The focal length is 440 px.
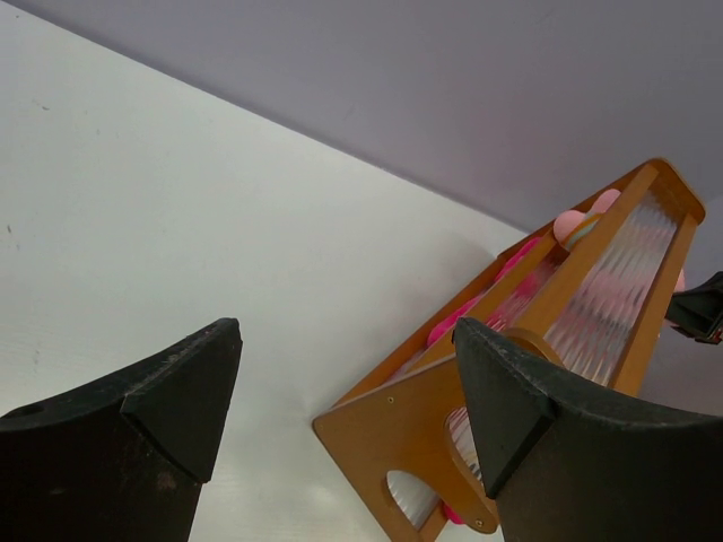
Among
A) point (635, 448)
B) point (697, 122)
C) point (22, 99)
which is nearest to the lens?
point (635, 448)

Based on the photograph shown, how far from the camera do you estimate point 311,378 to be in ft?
1.684

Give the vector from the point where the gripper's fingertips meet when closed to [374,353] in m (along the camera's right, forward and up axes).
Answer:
(0.019, 0.427, -0.083)

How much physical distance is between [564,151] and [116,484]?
78.8cm

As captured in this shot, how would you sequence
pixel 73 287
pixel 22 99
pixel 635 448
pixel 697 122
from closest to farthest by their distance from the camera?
pixel 635 448, pixel 73 287, pixel 22 99, pixel 697 122

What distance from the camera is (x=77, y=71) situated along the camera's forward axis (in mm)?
523

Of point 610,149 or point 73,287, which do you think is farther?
point 610,149

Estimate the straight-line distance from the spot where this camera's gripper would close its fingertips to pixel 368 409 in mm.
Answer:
270

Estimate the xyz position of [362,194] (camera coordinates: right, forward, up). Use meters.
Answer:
(-0.004, 0.695, 0.130)

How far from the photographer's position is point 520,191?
0.811 m

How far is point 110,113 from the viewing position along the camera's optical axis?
52.3cm

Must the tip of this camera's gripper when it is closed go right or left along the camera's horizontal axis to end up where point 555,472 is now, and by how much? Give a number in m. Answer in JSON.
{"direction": "right", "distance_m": 0.038}

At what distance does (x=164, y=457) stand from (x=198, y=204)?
0.484 m

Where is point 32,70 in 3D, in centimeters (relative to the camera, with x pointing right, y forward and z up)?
(-37.5, 49.4, 23.3)

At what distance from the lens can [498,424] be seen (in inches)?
4.10

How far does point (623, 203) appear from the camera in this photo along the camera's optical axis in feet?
1.568

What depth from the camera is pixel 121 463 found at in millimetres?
77

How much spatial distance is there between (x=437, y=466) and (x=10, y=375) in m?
0.368

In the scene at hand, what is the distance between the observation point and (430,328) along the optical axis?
624 mm

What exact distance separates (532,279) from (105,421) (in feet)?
2.035

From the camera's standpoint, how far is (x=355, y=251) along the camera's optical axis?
63.6 centimetres

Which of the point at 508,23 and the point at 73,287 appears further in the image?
the point at 508,23

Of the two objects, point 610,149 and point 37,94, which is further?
point 610,149

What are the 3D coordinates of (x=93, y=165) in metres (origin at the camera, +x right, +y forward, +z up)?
(-0.301, 0.485, 0.124)

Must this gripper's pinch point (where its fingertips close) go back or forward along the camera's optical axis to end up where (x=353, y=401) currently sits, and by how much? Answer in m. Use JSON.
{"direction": "forward", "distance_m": 0.262}

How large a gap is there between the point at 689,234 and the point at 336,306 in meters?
0.453

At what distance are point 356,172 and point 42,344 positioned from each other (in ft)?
1.581
